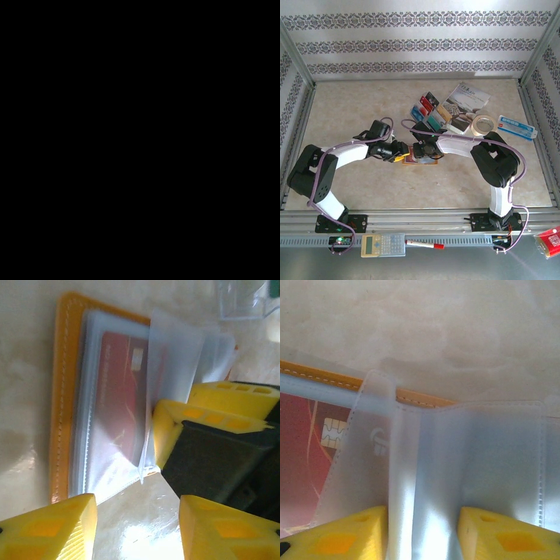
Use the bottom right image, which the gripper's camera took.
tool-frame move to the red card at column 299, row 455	2.0 inches to the left / 0.9 inches up / 0.4 inches forward.
